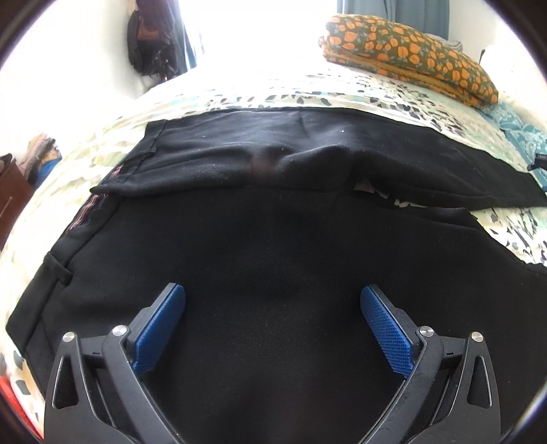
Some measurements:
please estimate depth for the surface at column 417, row 264
I need it in centimeters.

9.7cm

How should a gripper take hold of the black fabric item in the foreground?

Gently pinch an edge of the fabric

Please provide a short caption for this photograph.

Black garment spread on a bed

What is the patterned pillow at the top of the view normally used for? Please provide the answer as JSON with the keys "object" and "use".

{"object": "pillow", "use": "supporting the head while resting or sleeping"}

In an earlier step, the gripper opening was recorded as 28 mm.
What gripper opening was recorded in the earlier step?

28 mm

Quick one: depth of the point @ column 273, row 239, in centimeters?

11.1cm

